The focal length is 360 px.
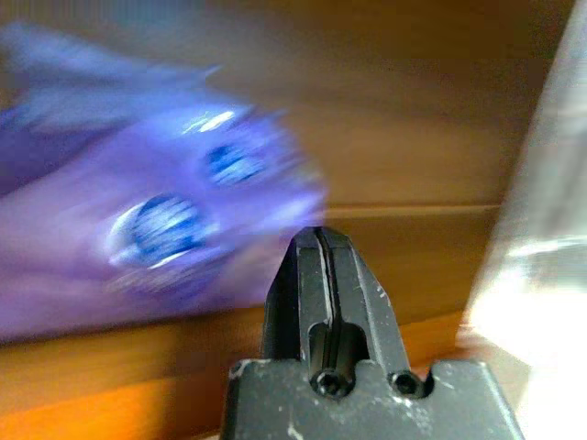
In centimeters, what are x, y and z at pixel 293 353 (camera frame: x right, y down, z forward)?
(0.0, 2.4, 6.5)

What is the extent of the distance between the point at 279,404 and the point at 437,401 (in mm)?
25

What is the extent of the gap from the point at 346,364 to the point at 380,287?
0.018 meters

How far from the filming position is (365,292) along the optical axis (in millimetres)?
76

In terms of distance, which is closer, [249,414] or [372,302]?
[249,414]

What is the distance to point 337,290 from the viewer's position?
0.247 ft

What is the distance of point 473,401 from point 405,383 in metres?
0.011

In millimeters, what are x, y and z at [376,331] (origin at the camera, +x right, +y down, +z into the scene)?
(16, 21, 69)

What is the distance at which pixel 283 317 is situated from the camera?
0.072 m

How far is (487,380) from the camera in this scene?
61mm

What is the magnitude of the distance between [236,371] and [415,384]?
0.031m

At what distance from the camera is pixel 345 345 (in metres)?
0.072

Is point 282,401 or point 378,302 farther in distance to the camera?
point 378,302

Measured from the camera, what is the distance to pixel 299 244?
0.294 feet

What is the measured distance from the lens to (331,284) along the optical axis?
0.252ft

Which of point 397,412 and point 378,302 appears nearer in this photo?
point 397,412

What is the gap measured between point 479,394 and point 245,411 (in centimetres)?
3.8

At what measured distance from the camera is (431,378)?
6.2 cm

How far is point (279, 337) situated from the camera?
0.224 ft

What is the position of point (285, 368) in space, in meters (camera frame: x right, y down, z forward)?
(-0.002, 0.025, 0.060)

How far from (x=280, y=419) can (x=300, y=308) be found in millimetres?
22
